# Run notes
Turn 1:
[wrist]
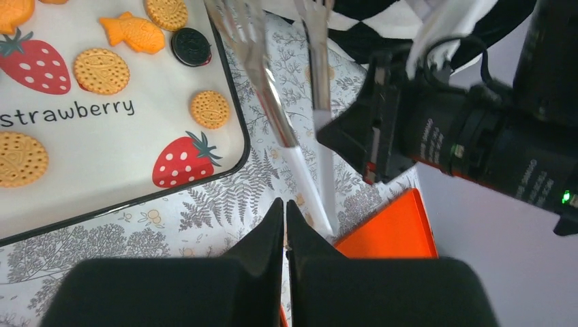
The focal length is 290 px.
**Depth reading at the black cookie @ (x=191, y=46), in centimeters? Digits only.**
35.4

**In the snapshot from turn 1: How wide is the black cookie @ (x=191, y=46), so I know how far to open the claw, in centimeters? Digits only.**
4.7

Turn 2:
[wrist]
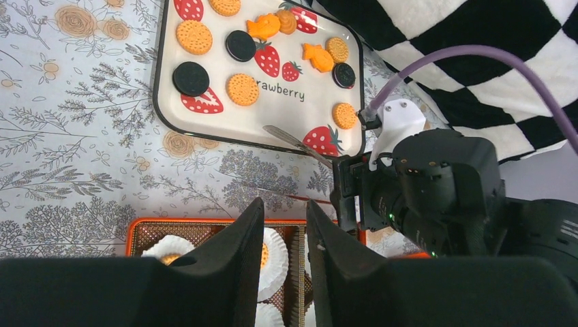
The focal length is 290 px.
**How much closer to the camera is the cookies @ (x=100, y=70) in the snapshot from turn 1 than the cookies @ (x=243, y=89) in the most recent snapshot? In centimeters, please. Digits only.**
13.8

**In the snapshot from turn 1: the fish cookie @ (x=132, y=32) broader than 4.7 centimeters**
nope

